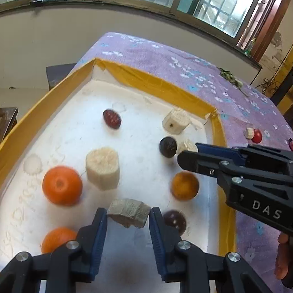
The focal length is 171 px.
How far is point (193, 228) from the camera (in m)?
0.17
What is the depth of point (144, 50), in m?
0.41
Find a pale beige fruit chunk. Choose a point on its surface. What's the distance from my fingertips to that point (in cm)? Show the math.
Where the fingertips would meet: at (126, 212), depth ≈ 13.1 cm
Pale beige fruit chunk: at (128, 212), depth ≈ 10.6 cm
Forward = object depth - fingertip depth = 10.6 - 13.1 = -2.5 cm
Right of the fingertips ≈ 0.1 cm
Down from the fingertips ≈ -0.7 cm
Total distance = √(forward² + right² + down²) = √((-2.5)² + 0.1² + (-0.7)²) = 2.6 cm
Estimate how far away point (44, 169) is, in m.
0.16
